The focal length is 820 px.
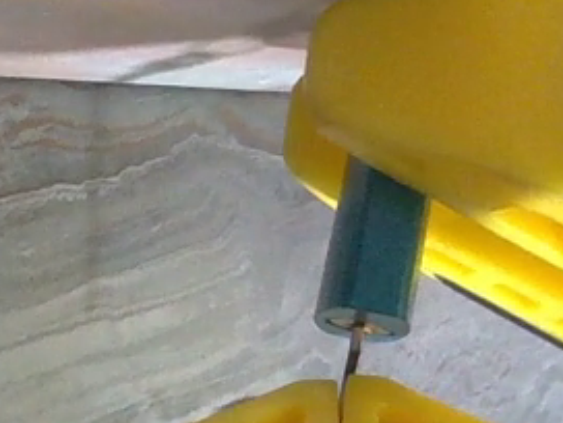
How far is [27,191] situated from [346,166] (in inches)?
2.08

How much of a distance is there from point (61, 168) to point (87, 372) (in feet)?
0.104

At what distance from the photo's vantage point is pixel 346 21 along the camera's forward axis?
3.70 inches

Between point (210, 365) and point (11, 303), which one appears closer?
point (11, 303)

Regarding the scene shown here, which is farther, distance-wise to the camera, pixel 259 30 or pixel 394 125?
pixel 259 30

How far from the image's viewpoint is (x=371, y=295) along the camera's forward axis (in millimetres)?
95

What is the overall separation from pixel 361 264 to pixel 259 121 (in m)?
0.086

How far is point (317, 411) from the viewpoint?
8.3 cm

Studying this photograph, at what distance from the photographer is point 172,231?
14.9cm

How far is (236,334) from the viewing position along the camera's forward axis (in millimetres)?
158

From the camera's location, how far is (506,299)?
0.121m

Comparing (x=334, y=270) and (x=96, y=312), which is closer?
(x=334, y=270)

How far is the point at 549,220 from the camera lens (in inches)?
3.43

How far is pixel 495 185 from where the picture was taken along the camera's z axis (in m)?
0.081

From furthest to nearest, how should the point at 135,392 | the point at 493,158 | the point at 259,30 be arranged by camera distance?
the point at 135,392 > the point at 259,30 > the point at 493,158

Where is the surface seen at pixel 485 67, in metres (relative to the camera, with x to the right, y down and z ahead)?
(0.021, -0.015, 0.082)

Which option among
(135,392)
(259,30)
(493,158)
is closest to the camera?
(493,158)

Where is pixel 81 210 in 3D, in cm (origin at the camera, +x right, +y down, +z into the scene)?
(-3.2, 0.0, 13.3)

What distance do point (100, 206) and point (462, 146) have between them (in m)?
0.073

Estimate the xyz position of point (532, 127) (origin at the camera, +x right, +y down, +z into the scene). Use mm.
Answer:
(25, -8, 78)

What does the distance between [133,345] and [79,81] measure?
0.044m

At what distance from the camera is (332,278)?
0.319ft
